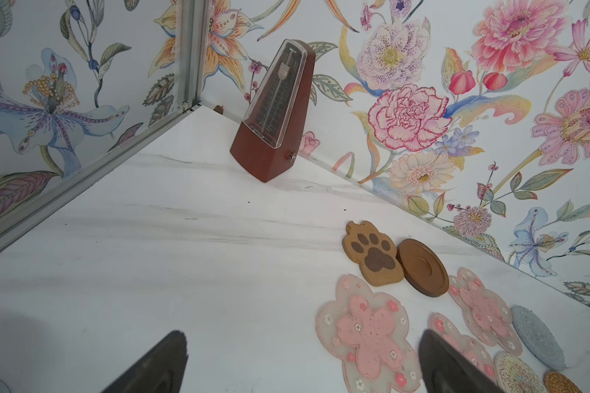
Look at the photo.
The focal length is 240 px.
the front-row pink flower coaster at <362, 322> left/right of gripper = right
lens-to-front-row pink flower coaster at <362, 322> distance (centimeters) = 34
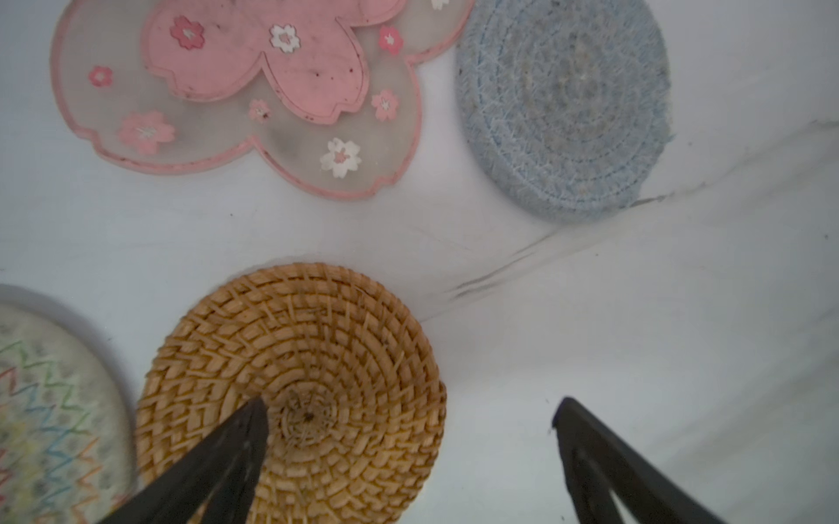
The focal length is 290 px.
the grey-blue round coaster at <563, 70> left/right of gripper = right
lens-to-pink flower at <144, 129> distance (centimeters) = 10
